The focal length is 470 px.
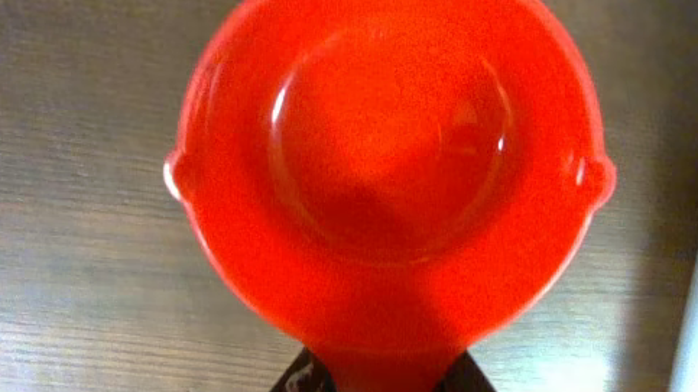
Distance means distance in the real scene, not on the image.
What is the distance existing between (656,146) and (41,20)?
0.189 metres

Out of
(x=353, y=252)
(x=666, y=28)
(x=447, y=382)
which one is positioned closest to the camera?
(x=447, y=382)

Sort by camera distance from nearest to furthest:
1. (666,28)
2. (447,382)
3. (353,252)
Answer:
(447,382), (353,252), (666,28)

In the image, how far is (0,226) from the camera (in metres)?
0.142

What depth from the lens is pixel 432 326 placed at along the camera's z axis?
0.280 feet

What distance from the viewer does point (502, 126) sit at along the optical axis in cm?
9.6

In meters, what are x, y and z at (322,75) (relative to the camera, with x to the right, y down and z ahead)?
(-0.005, -0.025, 0.097)

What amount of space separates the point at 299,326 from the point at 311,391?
0.055 ft

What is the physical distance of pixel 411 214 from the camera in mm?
101

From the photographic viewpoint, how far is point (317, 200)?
102mm

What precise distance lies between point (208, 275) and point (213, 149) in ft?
0.222

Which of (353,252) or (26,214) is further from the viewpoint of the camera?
(26,214)

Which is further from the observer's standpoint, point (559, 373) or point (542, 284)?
point (559, 373)

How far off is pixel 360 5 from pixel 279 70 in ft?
0.067

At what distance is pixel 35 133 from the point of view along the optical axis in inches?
5.47

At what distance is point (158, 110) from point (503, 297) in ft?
0.354

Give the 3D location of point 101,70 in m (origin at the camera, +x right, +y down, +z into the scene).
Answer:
(-0.069, -0.035, 0.137)

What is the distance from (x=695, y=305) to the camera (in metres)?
0.143

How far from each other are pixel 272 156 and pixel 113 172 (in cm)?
6.6

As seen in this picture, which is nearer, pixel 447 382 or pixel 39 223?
pixel 447 382

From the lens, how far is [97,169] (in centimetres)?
14.1

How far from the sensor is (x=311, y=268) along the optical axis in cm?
9.6

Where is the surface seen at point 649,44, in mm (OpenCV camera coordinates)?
(97, -49, 141)
